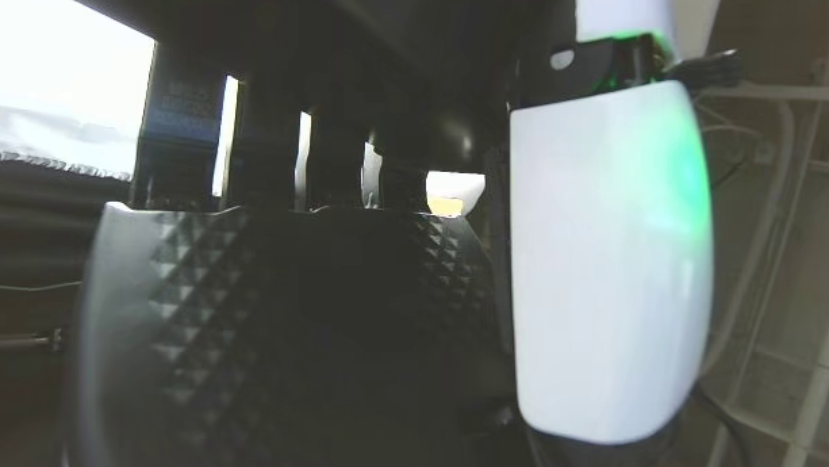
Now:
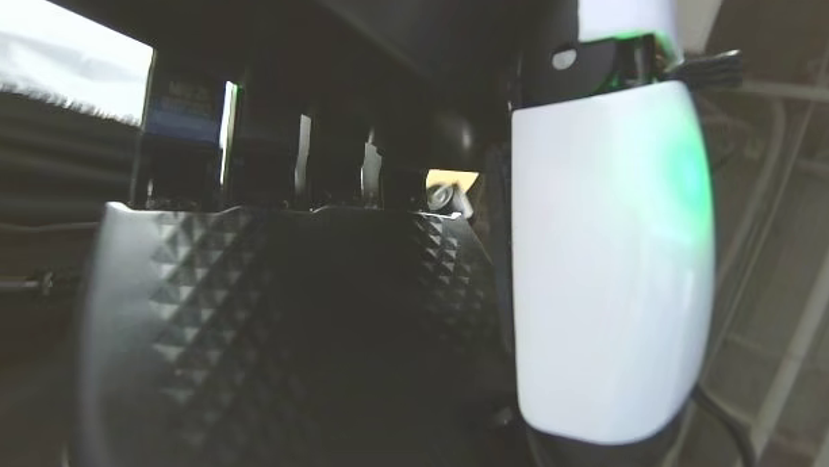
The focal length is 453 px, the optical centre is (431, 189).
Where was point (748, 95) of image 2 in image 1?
[754, 101]
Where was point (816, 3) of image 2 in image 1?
[814, 5]
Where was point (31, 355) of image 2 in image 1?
[43, 410]
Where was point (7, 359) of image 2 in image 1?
[20, 415]
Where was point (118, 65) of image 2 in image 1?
[114, 129]
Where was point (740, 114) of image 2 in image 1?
[747, 120]
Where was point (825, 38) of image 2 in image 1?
[827, 39]
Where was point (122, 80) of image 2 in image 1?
[119, 141]
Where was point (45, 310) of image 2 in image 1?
[56, 364]
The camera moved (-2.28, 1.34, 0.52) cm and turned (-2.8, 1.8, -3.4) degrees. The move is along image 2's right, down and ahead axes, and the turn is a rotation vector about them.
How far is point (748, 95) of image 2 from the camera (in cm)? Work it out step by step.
In image 1: (754, 101)
Lens distortion: small
Without the rotation = (754, 101) rotated by (2.8, -1.8, 3.4) degrees = (741, 99)
Shift in x = 741 - 748 = -7 px, too small to triangulate
Estimated depth ≈ 170.7 cm
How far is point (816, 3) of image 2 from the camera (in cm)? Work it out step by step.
In image 1: (814, 5)
Lens distortion: too large to triangulate
Estimated depth ≈ 149.9 cm
